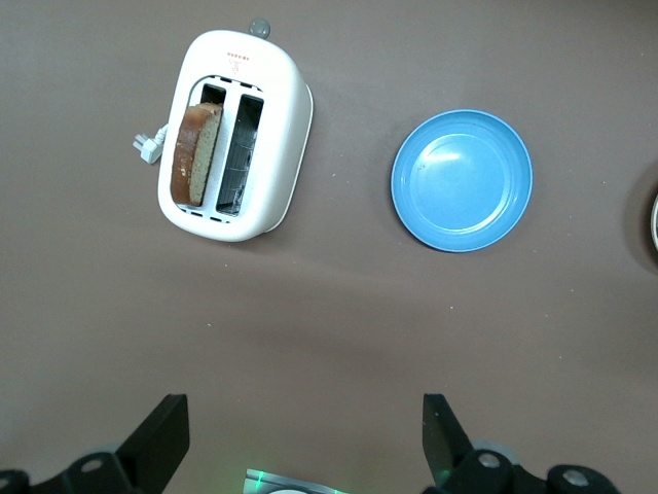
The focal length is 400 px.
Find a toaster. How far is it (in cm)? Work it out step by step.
Position in the image: (279, 134)
Edges: (210, 237), (262, 30)
Size in the image = √((262 − 210)² + (237 − 30)²) = 213 px
True size ≈ 23.6 cm
Distance = focal length × true size / size in the image = 400 × 23.6 / 213 = 44.3 cm
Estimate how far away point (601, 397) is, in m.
0.629
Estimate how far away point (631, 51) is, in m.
0.543
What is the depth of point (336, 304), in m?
0.617
